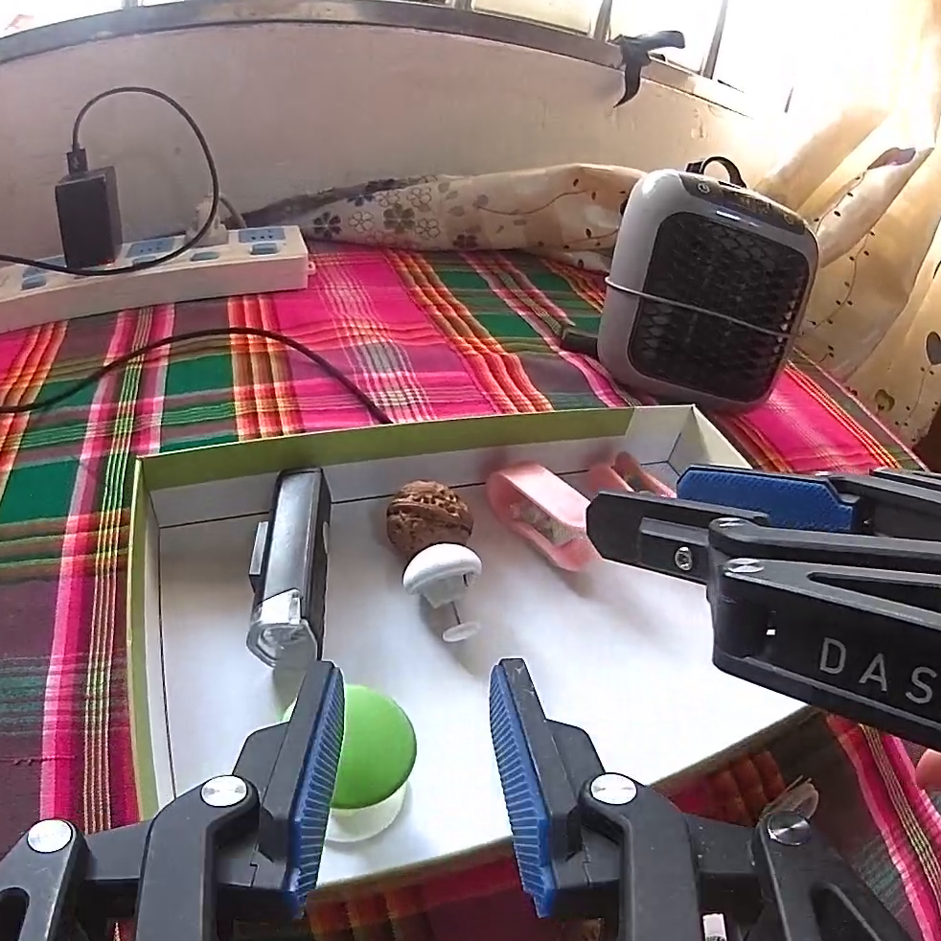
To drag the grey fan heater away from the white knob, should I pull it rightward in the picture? yes
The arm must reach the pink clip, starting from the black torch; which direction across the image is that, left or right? right
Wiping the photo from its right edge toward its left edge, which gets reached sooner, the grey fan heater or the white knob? the grey fan heater
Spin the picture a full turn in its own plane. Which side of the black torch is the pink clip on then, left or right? right
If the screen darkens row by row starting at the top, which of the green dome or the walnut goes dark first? the walnut
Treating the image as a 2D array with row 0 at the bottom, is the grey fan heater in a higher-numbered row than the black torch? yes
